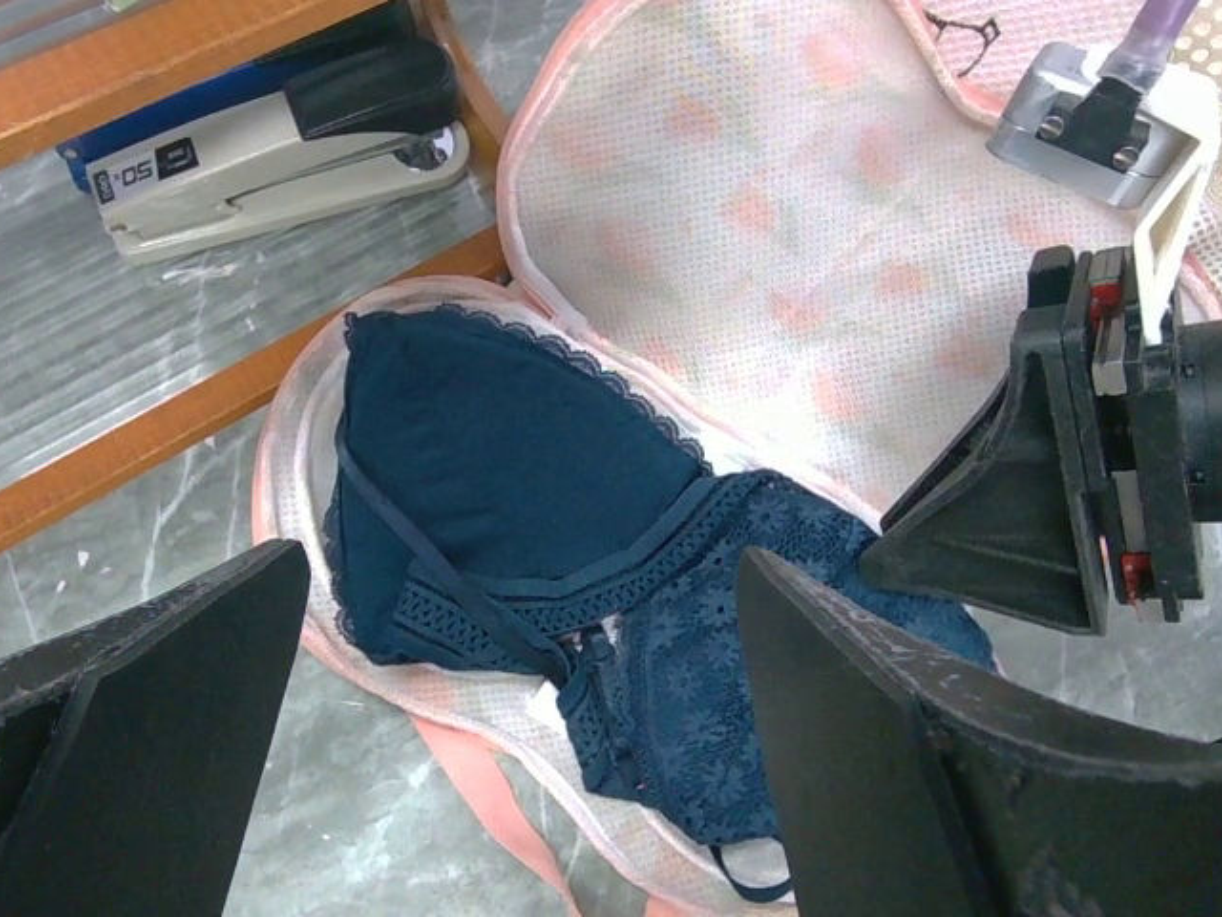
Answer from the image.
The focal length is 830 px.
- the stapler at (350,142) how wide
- 5.4 centimeters
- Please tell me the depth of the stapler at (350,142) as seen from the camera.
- 32.7 centimeters
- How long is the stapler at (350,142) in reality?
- 14.5 centimeters
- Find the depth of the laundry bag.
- 34.4 centimeters
